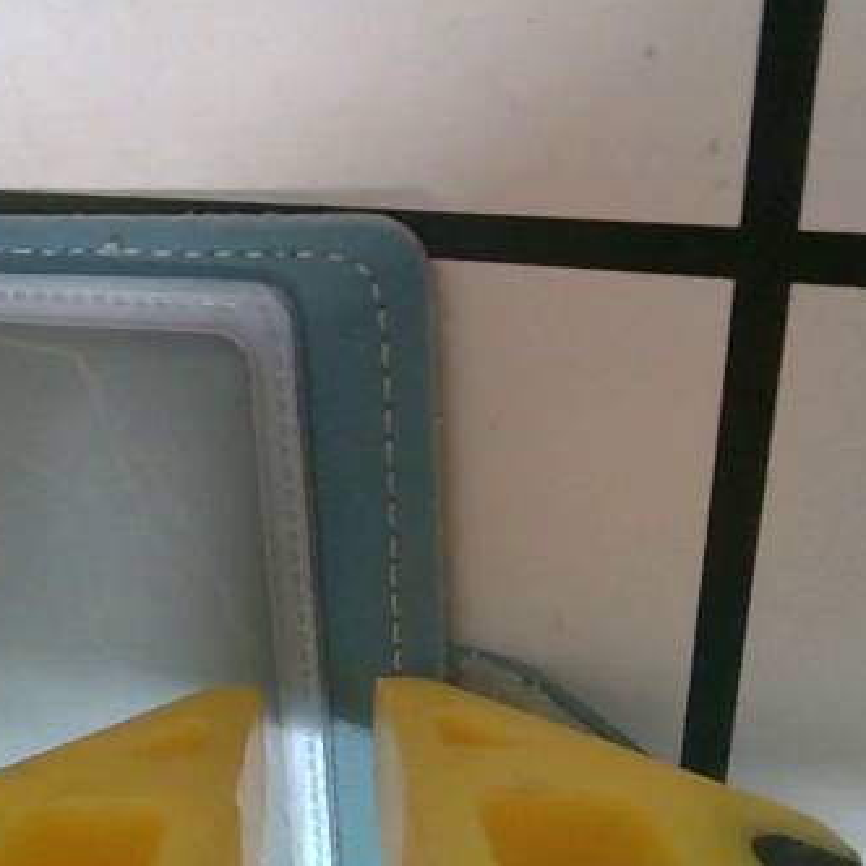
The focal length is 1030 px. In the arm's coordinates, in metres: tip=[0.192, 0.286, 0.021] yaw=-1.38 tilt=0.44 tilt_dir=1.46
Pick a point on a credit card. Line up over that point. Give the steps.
Credit card: pixel (50, 507)
Where the gripper would land: (341, 704)
Gap right in the picture ≈ -0.029 m
Gap up in the picture ≈ 0.017 m
Picture right, in the arm's axes = (cos(yaw), sin(yaw)) = (cos(-1.38), sin(-1.38)) = (0.190, -0.982)
Picture up, in the arm's axes = (-sin(yaw), cos(yaw)) = (0.982, 0.190)
Move = gap right · picture right + gap up · picture up = -0.029 · (0.190, -0.982) + 0.017 · (0.982, 0.190) = (0.011, 0.032) m
Goal = tip + move = (0.192, 0.286) + (0.011, 0.032) = (0.203, 0.318) m
Length of the move = √(0.011² + 0.032²) = 0.034 m
Lined up before the move (within 0.02 m)? 0.034 ≥ 0.02, so no
